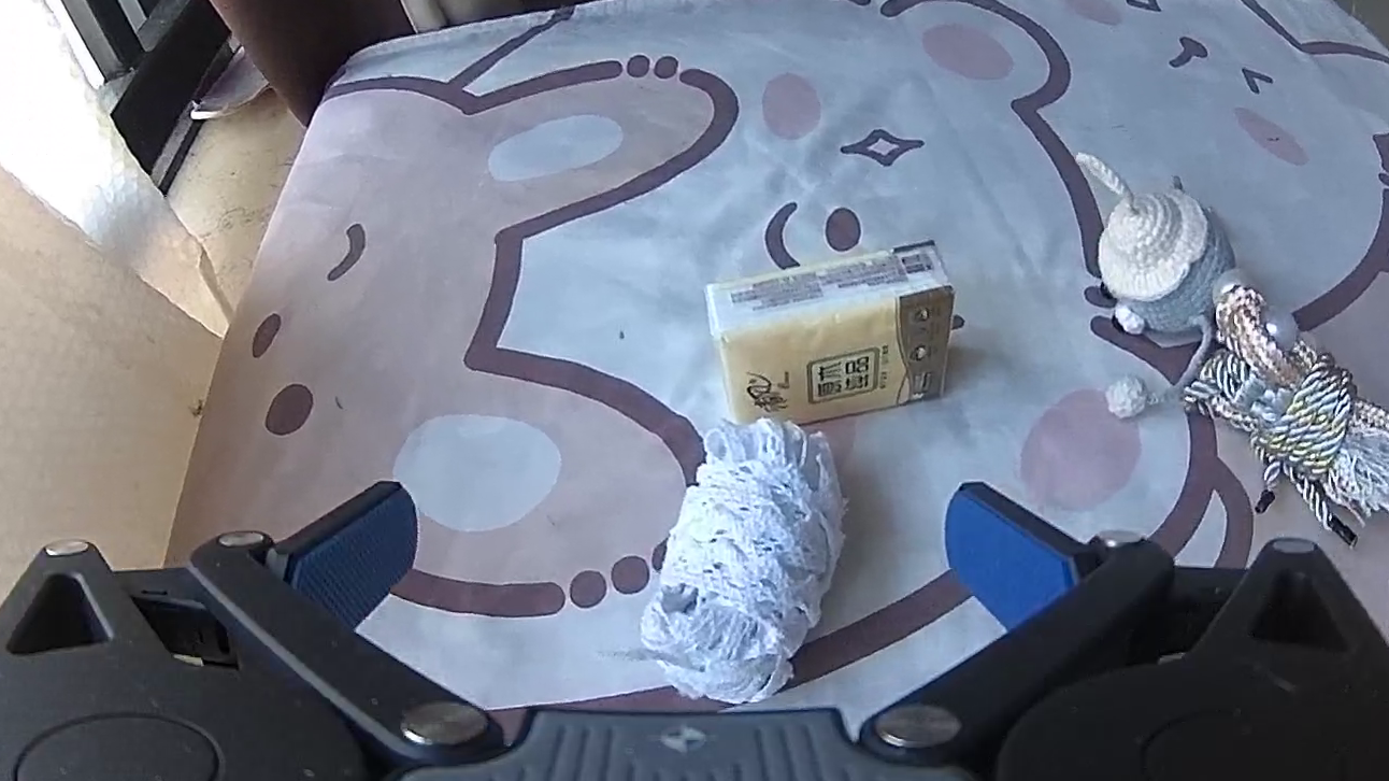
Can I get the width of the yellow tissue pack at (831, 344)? Around 0.072 m.
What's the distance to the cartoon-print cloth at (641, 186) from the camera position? Around 0.350 m.
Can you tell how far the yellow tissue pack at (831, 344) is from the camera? Around 0.235 m.
